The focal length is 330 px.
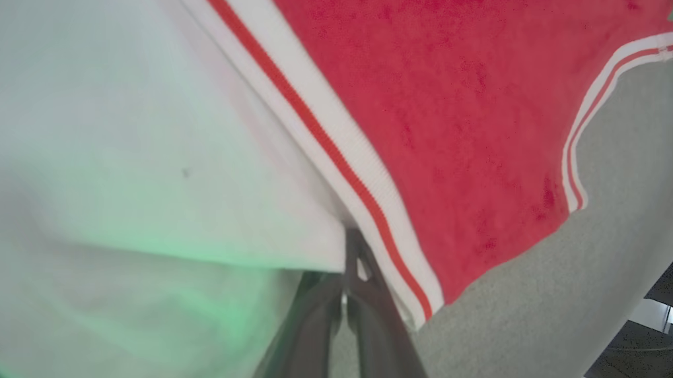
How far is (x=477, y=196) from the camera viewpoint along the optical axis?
137 millimetres

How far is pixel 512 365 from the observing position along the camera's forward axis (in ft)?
0.558

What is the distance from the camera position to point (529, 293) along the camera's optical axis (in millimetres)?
170

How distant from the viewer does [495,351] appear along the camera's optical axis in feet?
0.535

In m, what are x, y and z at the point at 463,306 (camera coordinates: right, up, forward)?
(0.059, -0.054, 0.148)

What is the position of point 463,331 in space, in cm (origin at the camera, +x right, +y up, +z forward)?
(6.0, -6.7, 15.1)

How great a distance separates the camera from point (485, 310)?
156mm

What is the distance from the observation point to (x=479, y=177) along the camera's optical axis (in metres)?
0.136

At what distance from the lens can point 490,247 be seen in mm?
145

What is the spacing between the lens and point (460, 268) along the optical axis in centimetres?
13.9

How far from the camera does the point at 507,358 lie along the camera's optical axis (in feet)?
0.550
